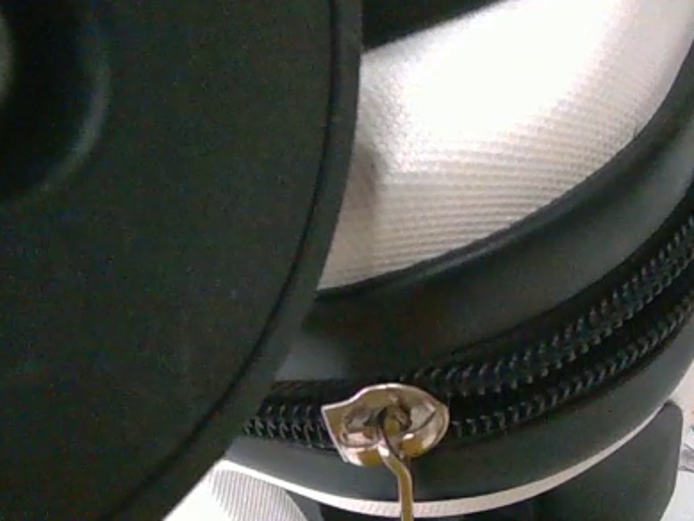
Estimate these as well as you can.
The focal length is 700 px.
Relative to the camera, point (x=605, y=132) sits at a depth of 8.1cm.
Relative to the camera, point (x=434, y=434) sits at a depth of 8.4cm.
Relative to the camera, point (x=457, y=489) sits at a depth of 9.2cm.
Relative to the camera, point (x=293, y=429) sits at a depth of 8.8cm.
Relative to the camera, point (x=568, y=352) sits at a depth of 8.6cm.
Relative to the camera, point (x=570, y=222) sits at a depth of 8.2cm.
